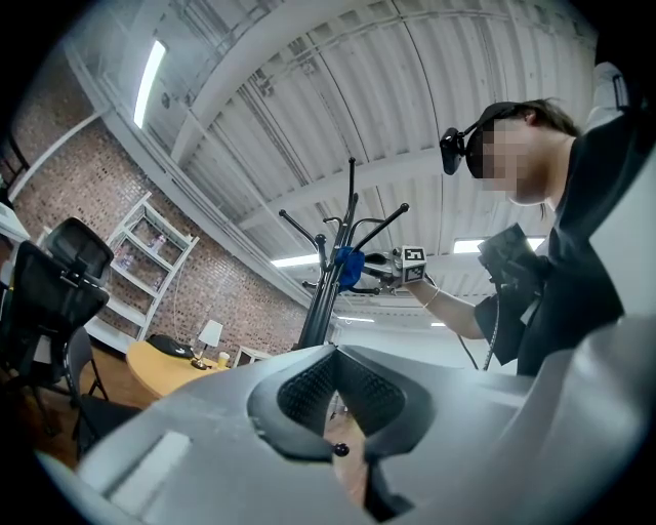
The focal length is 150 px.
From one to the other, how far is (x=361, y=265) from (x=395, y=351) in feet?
16.39

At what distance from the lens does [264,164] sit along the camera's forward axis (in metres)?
1.75

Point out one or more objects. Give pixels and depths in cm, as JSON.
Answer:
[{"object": "cloth", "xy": [349, 268], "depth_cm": 40.1}, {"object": "rack", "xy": [326, 282], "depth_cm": 36.5}]

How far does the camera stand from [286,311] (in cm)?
414.4

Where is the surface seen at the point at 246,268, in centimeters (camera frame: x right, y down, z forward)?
(-194.0, 2.1, 316.2)

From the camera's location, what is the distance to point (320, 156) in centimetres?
155.1

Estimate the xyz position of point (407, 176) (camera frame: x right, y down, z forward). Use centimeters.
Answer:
(70.7, -87.6, 129.8)

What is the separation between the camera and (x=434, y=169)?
1154 mm

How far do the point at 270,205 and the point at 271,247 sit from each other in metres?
1.44

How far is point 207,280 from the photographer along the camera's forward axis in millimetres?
2406

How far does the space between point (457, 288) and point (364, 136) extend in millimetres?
3533

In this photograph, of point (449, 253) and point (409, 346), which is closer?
point (449, 253)

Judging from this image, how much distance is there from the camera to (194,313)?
7.007 ft

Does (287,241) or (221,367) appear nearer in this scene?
(221,367)

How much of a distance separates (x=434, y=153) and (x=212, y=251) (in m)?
3.63

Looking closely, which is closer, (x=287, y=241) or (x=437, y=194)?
(x=437, y=194)

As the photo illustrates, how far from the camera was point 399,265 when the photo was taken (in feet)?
1.29

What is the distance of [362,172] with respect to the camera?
1.44 metres
